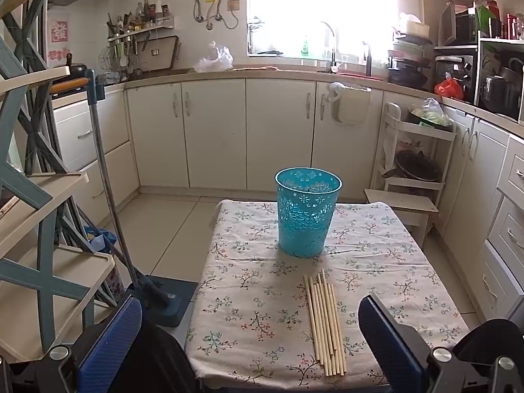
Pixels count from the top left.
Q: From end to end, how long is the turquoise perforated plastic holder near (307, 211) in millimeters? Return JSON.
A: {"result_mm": 199}
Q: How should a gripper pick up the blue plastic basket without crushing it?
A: Grip the rim gently
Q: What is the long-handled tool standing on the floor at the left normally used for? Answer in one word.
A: Cleaning
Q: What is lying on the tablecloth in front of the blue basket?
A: A bunch of thin wooden sticks
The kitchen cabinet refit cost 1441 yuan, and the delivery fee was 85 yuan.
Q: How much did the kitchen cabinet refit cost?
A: The kitchen cabinet refit cost 1441 yuan.
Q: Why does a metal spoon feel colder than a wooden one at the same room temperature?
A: Metal conducts heat away from your hand faster than wood does.
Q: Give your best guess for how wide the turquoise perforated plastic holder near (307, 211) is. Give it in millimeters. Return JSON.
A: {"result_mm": 114}
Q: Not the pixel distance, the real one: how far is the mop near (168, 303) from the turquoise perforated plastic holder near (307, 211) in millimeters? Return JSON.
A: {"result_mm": 652}
